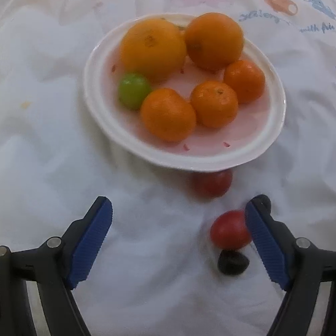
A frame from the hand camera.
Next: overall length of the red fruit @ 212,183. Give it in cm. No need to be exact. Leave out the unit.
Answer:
3
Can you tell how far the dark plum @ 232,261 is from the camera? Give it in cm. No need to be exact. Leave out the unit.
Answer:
13
